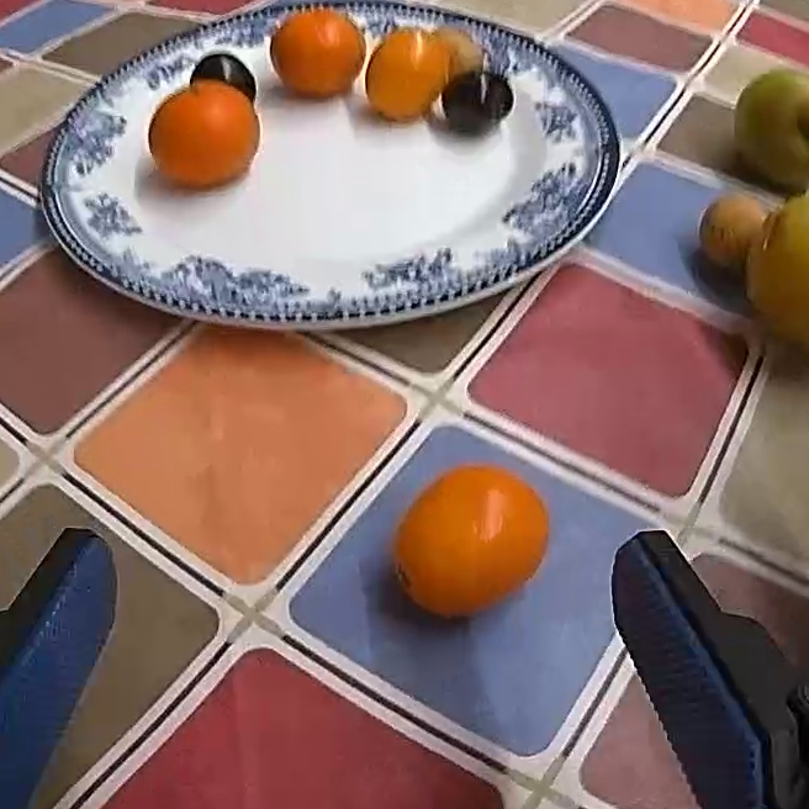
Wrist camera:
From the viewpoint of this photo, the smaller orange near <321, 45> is 0.292 m away.
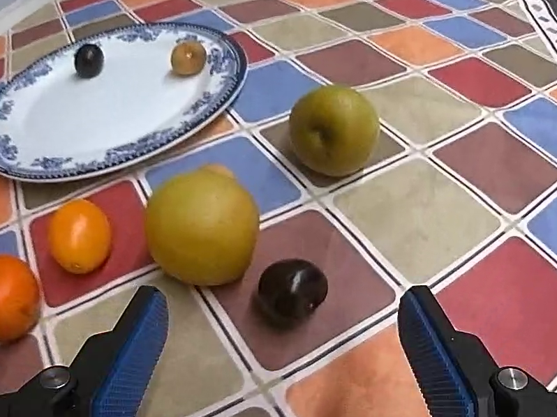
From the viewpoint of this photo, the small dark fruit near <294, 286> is 0.162 m away.
